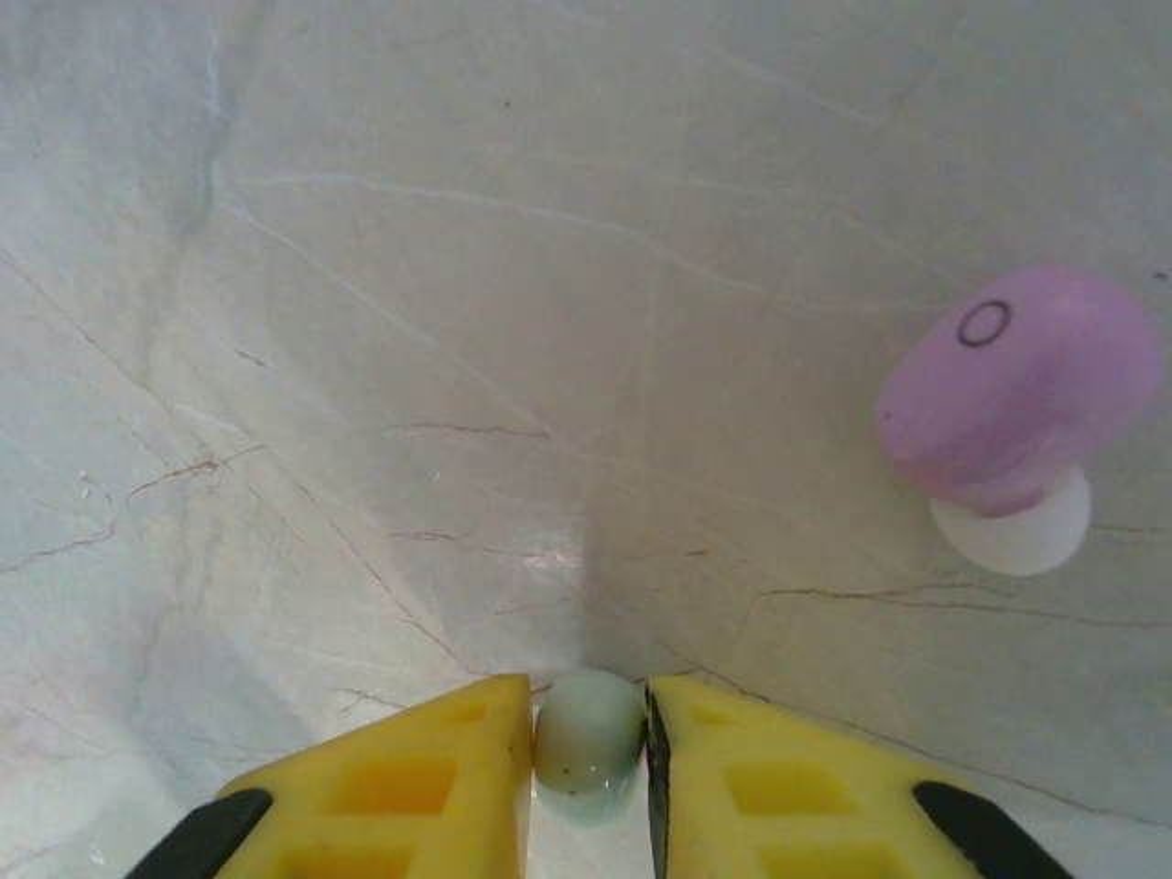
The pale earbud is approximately 13 mm in width.
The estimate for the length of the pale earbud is 19 mm.
